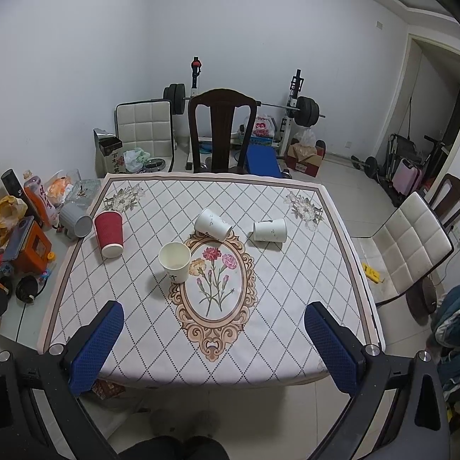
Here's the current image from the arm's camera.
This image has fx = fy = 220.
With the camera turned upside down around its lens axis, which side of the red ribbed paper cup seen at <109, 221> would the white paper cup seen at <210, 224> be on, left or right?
left

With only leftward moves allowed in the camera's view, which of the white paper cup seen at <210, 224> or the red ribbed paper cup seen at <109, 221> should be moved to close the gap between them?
the white paper cup

